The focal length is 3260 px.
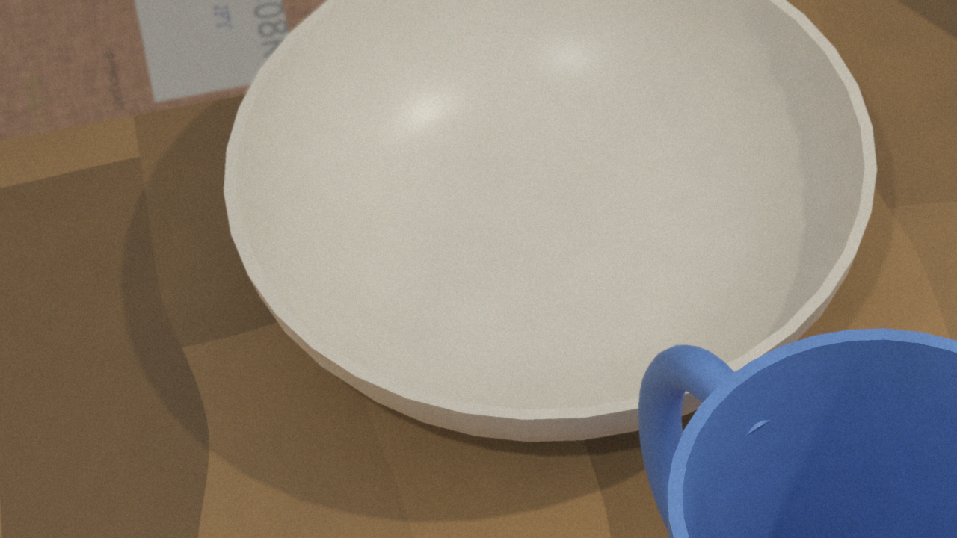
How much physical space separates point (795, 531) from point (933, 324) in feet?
0.381

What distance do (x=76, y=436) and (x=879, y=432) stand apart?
0.721 ft

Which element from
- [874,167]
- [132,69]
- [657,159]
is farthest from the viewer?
[132,69]

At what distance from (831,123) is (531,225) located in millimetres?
83

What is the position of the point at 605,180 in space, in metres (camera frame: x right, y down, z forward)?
(0.033, -0.023, 0.860)

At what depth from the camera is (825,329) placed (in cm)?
83.0

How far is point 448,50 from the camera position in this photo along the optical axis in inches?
34.35

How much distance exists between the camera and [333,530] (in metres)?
0.798

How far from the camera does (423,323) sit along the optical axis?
832 mm

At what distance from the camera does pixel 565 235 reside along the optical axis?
2.784ft

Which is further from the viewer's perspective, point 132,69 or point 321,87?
point 132,69

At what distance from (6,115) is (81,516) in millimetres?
1030

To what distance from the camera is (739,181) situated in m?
0.851

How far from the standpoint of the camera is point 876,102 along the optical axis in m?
0.878

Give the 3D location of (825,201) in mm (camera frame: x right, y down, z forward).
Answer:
(88, -17, 827)

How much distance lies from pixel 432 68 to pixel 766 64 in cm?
9.0

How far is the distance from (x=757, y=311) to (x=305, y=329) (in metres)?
0.118

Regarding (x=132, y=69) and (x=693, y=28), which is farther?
(x=132, y=69)

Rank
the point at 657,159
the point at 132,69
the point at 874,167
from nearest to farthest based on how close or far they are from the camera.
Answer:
the point at 874,167
the point at 657,159
the point at 132,69

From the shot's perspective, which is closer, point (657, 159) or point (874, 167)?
point (874, 167)

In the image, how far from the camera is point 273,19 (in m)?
1.847

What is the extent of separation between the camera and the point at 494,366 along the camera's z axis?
822mm

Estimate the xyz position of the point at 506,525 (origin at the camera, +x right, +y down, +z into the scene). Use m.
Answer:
(0.007, 0.063, 0.796)
